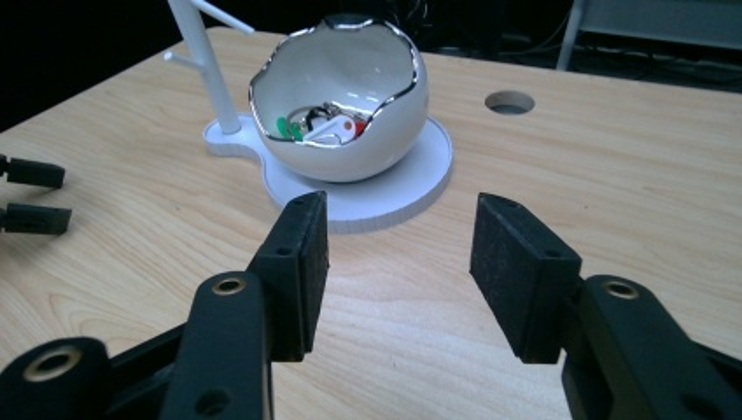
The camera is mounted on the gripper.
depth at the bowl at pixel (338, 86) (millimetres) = 340
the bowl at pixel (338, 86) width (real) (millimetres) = 126
